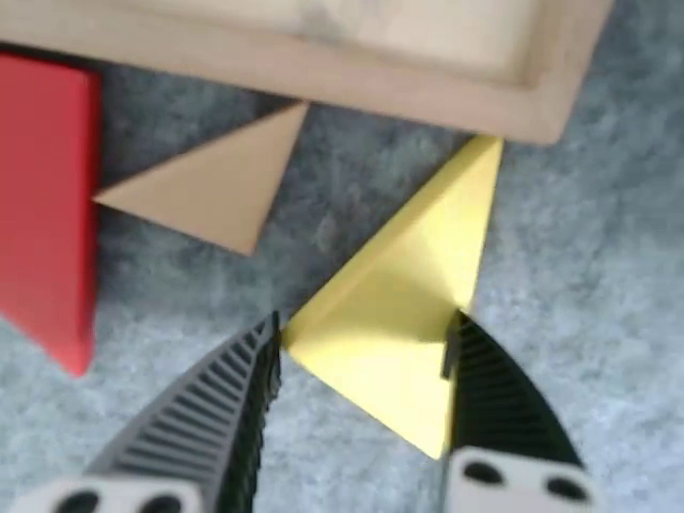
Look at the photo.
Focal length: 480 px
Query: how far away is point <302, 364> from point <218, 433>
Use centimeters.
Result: 4.7 cm
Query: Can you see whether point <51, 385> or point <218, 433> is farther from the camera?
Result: point <51, 385>
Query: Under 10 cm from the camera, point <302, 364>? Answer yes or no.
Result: no
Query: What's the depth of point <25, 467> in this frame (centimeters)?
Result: 14.3 cm
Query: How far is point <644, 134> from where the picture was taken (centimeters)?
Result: 12.1 cm
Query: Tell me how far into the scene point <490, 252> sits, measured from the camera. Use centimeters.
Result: 13.1 cm
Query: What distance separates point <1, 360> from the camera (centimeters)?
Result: 12.7 cm
